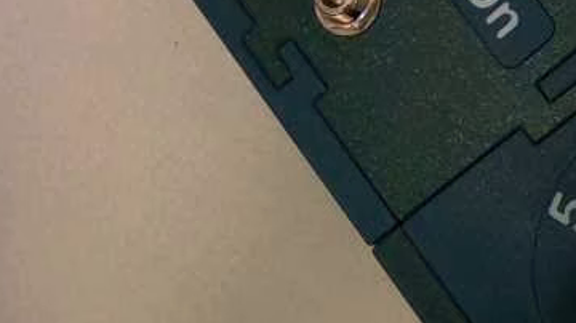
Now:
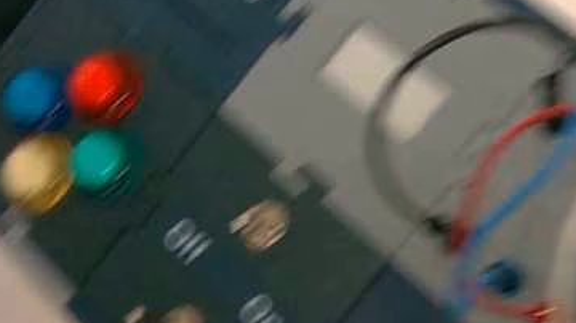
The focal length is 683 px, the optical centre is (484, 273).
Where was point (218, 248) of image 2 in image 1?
out of view
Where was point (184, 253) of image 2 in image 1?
out of view
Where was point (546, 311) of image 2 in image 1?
out of view
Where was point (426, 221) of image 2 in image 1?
out of view
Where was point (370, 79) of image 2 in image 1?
out of view
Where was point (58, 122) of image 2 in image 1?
out of view
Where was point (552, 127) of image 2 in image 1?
out of view
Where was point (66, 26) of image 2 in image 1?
out of view
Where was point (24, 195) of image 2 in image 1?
out of view
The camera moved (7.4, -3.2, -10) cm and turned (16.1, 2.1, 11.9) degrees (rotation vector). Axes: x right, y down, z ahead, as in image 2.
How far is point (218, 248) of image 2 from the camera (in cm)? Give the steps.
Match in image 1: out of view, so can't triangulate
Estimated depth: about 27.0 cm
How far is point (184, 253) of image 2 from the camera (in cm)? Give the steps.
Match in image 1: out of view, so can't triangulate
Estimated depth: about 27.3 cm
